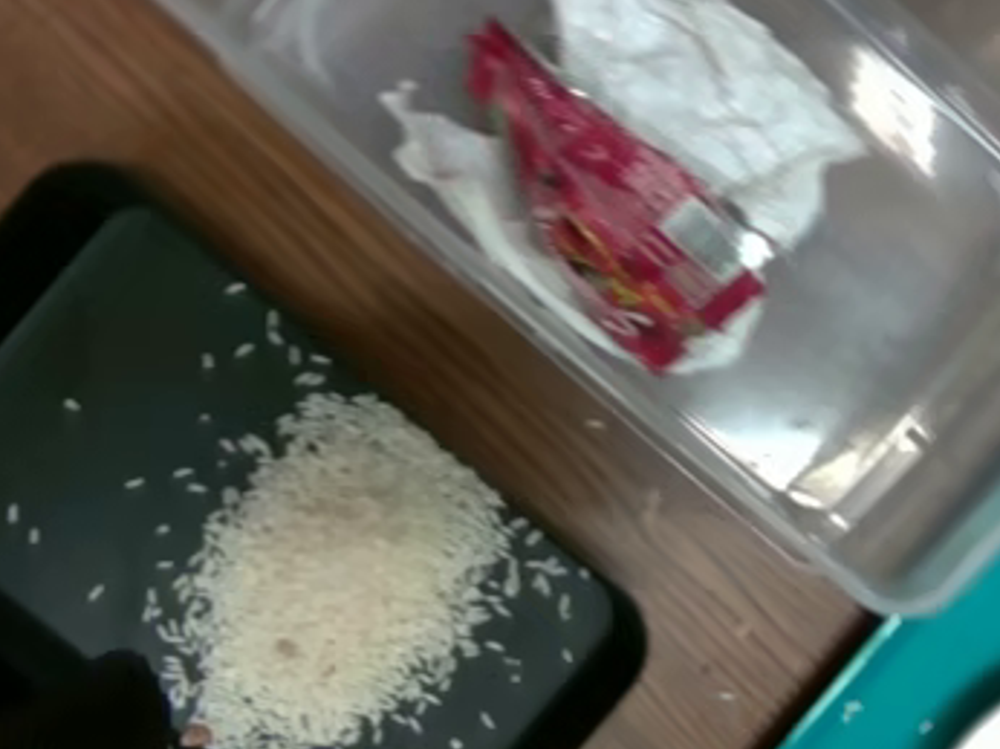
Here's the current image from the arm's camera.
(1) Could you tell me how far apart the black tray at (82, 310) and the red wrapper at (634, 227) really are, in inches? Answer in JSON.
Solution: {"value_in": 8.3}
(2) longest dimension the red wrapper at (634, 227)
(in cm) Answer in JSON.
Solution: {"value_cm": 12.7}
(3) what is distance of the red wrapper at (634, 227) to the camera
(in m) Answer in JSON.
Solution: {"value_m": 0.327}
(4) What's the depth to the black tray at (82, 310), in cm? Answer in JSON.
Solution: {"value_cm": 35.2}
